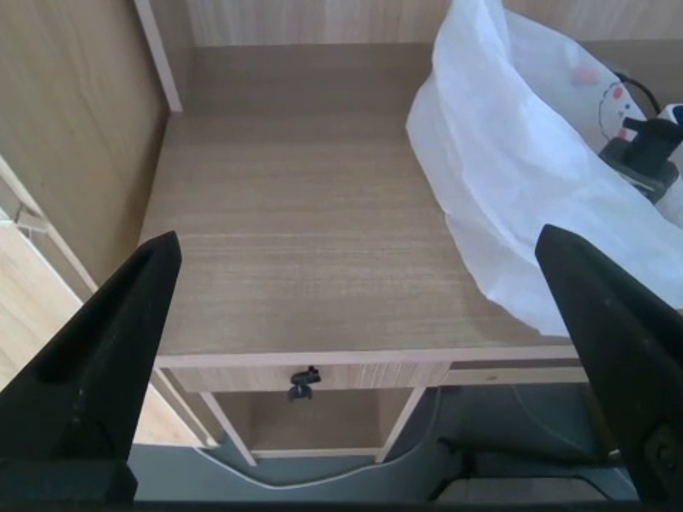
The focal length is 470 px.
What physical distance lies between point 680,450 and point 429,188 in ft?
1.51

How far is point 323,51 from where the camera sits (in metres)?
0.67

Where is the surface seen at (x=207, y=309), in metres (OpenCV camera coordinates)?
(-0.124, 0.050, 0.425)

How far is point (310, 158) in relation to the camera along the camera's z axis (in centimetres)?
54.3

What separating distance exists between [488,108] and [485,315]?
0.18 metres

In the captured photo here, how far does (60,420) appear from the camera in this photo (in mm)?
71

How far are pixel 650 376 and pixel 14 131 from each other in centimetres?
39.0

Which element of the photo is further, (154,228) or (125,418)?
(154,228)

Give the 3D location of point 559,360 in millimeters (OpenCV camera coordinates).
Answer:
(224, 108, 492)

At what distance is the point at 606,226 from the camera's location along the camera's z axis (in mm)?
389

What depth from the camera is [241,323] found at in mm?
419

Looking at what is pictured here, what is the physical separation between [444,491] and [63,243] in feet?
3.05

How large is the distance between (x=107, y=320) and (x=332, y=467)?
1026 mm

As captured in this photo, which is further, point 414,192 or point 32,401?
point 414,192

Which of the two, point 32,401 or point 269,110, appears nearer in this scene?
point 32,401

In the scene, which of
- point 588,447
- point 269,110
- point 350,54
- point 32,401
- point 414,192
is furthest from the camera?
point 588,447

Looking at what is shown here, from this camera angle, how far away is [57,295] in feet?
1.41

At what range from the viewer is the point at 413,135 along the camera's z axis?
0.52 meters

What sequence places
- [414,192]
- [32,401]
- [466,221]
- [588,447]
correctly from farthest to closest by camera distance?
1. [588,447]
2. [414,192]
3. [466,221]
4. [32,401]

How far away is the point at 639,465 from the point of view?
3.63 inches

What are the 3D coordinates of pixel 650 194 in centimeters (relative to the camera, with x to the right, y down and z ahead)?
(26.7, -5.3, 42.1)

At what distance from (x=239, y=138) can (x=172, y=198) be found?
0.376ft

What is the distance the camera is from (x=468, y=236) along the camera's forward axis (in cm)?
45.9
